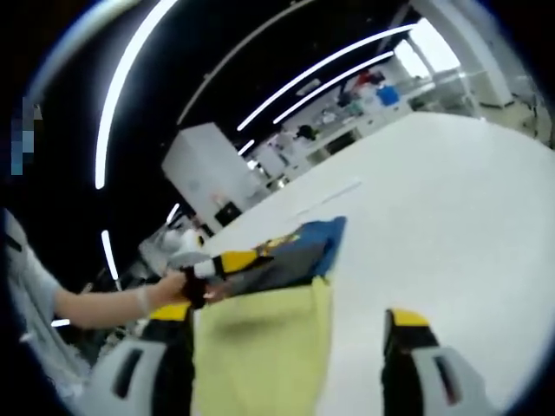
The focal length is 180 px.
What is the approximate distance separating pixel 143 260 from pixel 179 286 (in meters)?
6.439

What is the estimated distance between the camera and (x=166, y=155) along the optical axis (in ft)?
9.227

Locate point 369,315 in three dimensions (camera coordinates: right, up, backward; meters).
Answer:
(0.086, -0.094, -0.156)

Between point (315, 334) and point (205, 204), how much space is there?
3332mm

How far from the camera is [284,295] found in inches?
10.85

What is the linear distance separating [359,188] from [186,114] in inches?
129.49

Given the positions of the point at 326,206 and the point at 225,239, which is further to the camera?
the point at 225,239

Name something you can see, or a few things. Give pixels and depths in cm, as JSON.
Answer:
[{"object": "garment", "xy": [286, 256], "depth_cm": 36.6}, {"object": "yellow-green template", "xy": [260, 347], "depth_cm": 20.7}, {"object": "white block", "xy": [204, 169], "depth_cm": 277.5}]

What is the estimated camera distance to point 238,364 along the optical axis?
19.7 cm

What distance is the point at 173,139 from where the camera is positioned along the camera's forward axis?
261.1 centimetres

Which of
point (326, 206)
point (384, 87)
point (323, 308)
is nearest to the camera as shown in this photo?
point (323, 308)

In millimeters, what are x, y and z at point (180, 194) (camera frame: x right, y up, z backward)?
(-2099, 586, -3165)

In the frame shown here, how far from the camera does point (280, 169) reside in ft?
8.474

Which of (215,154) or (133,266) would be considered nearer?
(215,154)

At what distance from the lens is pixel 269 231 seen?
60.7 centimetres

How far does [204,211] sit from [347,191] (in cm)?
323.7

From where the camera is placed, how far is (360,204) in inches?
13.98

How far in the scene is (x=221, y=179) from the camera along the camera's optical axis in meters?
2.867
